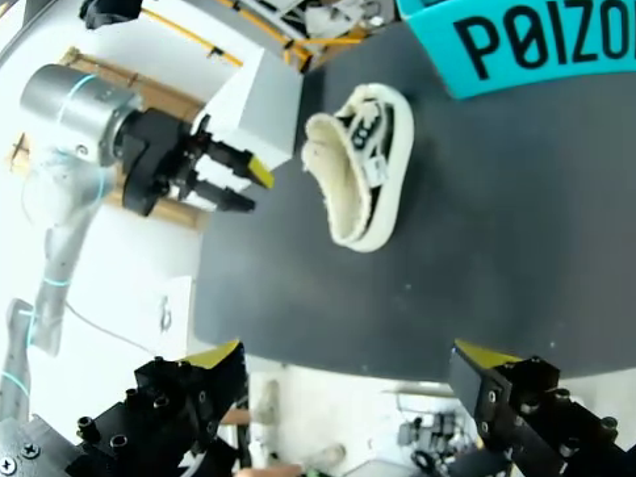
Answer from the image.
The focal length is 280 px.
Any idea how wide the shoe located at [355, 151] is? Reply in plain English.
My estimate is 14.3 cm.
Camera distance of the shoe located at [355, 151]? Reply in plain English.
The depth is 30.5 cm.
